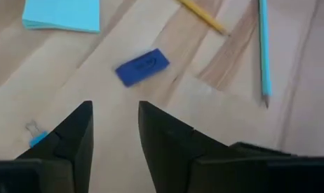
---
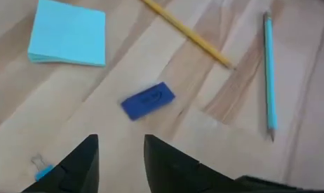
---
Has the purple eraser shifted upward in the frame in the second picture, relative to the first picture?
no

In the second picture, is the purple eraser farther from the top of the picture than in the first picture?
yes

